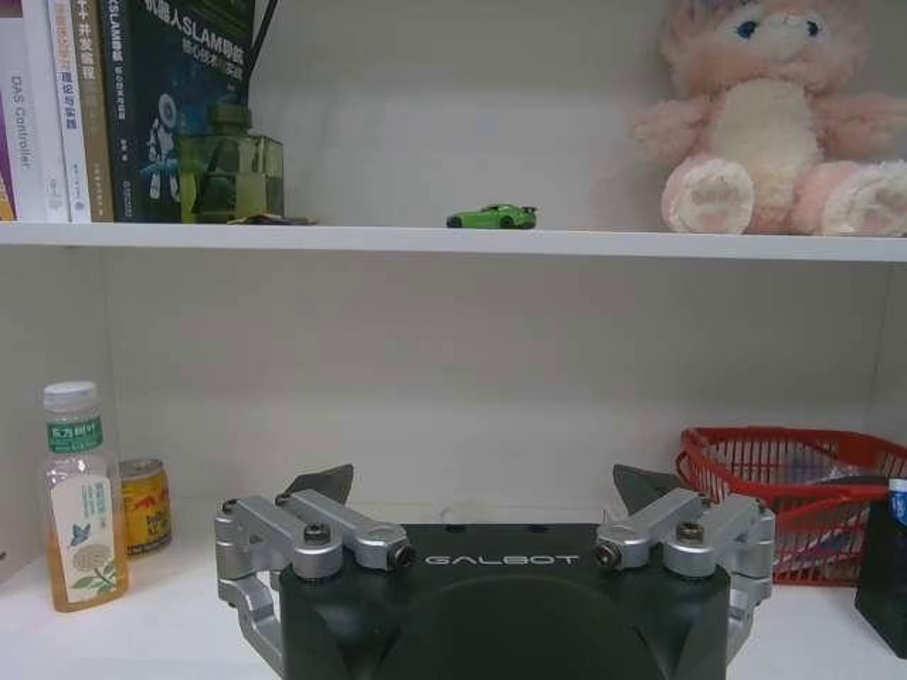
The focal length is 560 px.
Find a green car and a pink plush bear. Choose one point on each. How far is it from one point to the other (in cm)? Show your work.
Green car: at (502, 216), depth ≈ 48.5 cm
Pink plush bear: at (760, 121), depth ≈ 52.3 cm
Gap across the image ≈ 26.6 cm
Depth gap = 52.3 − 48.5 = 3.8 cm
Straight-line distance = √(gap across the image² + depth gap²) = √(26.6² + 3.8²) = 26.9 cm
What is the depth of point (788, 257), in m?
0.436
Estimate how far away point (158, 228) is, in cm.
43.8
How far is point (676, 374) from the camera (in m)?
0.700
